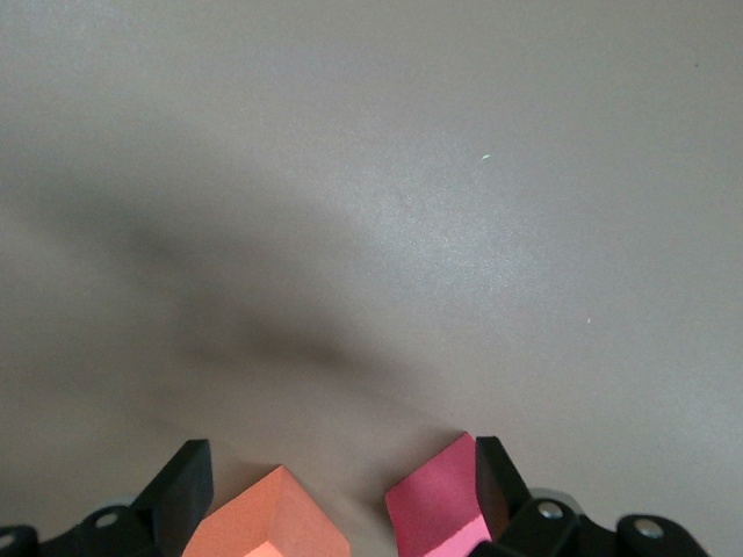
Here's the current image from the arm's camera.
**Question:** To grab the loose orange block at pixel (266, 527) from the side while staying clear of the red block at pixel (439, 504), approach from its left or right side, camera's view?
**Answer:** left

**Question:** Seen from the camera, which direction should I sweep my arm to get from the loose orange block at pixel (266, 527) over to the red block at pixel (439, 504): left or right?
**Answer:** right

